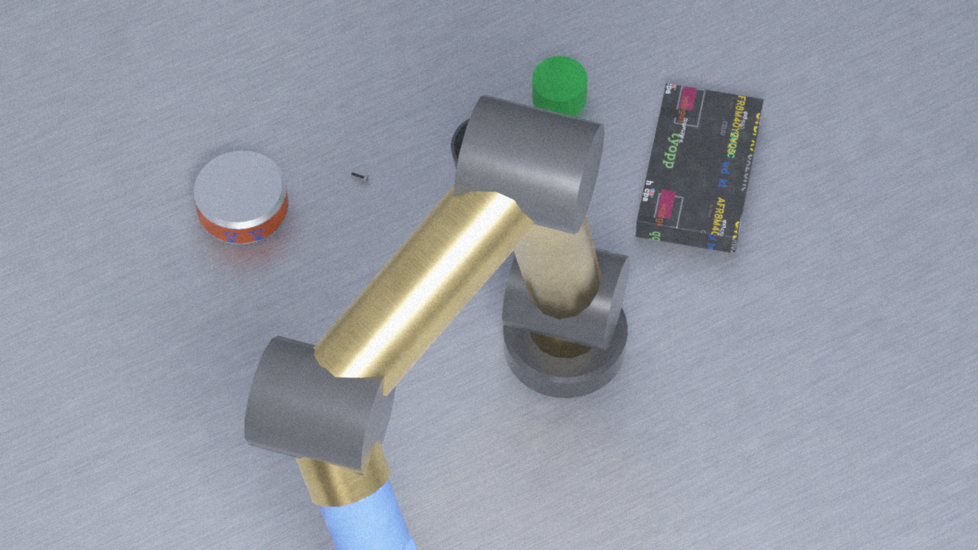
<question>At what distance from the camera does the box @ 699,168 appear?</question>
<answer>About 2.68 metres.</answer>
<question>What depth does the camera see the point at 255,164 at?</question>
<answer>About 2.68 metres.</answer>
<question>Give me the direct distance from the can @ 241,197 to the point at 58,514.</question>
<answer>About 0.34 metres.</answer>
<question>What depth would a depth sensor at the camera report for the can @ 241,197?</question>
<answer>About 2.66 metres.</answer>
<question>Checking: how far is the cylinder @ 559,85 from my camera right now?</question>
<answer>About 2.72 metres.</answer>
<question>Measure how far the cylinder @ 559,85 and the point at 377,499 are from each other.</question>
<answer>About 0.65 metres.</answer>
